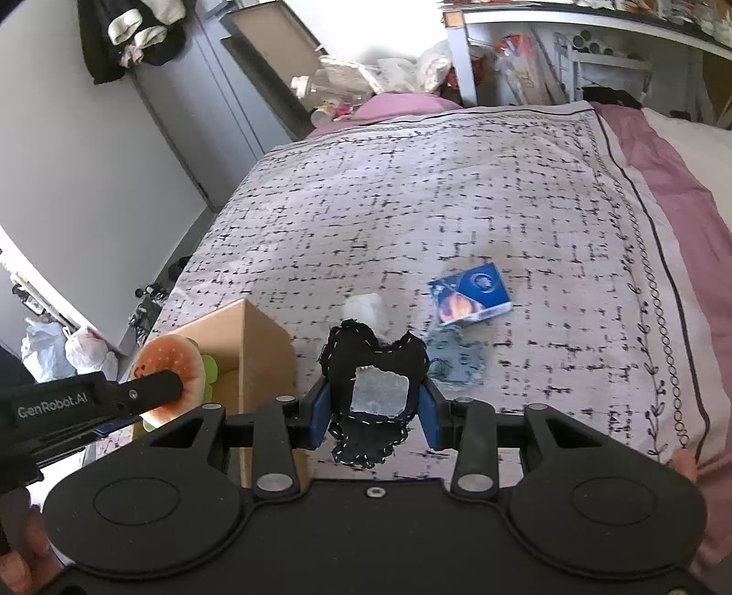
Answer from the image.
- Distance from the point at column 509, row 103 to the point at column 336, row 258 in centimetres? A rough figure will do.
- 86 cm
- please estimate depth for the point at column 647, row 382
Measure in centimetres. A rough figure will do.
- 23 cm
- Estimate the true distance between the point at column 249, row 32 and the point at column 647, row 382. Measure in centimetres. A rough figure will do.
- 110 cm
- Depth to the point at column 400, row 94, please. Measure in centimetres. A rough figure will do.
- 75 cm
